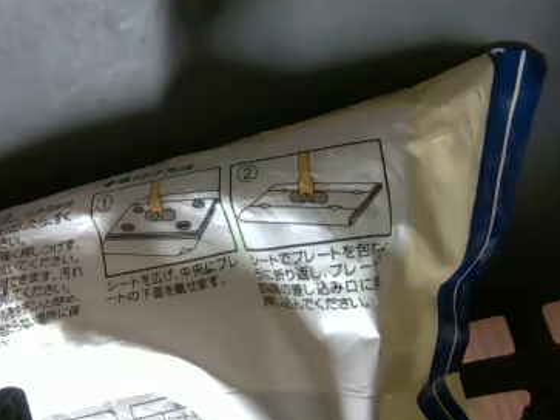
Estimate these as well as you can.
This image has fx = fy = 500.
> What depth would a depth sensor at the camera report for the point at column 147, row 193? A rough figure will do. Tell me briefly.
Its depth is about 4 inches.
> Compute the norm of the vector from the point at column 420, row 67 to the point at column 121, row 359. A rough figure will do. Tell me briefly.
Best guess: 3 inches.
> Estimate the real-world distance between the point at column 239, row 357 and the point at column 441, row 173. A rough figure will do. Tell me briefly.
approx 2 inches
